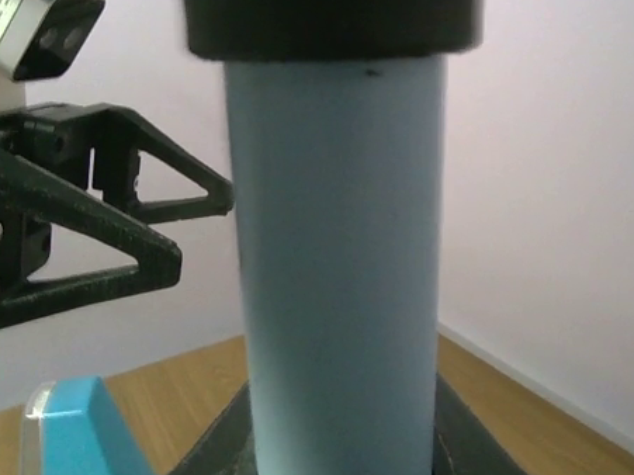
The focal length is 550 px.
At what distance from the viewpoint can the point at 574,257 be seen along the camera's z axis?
0.584m

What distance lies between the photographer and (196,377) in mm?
701

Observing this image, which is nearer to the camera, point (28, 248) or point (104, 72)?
point (28, 248)

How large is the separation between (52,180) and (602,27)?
505 mm

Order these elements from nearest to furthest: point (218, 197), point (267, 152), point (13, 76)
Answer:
point (267, 152)
point (13, 76)
point (218, 197)

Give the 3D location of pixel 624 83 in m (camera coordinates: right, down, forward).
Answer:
(0.288, -0.144, 0.490)

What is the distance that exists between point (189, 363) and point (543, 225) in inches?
18.59

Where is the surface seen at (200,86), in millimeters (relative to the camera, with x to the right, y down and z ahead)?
(-148, -193, 699)

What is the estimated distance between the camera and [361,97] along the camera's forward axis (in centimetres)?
4.6

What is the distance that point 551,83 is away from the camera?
55.8 centimetres

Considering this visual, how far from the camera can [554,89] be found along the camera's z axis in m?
0.556

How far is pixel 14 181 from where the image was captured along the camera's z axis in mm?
184

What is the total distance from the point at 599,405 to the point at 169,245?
0.566 metres

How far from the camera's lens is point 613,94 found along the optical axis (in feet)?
1.646

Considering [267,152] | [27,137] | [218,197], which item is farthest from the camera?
[218,197]

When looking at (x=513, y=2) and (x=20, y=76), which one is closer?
(x=20, y=76)

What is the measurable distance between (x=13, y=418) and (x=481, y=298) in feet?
1.895

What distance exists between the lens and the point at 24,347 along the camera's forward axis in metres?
0.690

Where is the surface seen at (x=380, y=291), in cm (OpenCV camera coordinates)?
(0.6, 0.5, 5.3)

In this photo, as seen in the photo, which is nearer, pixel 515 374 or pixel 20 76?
pixel 20 76

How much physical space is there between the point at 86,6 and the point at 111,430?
10.08 inches

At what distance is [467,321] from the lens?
0.759 m

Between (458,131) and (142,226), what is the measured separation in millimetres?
563
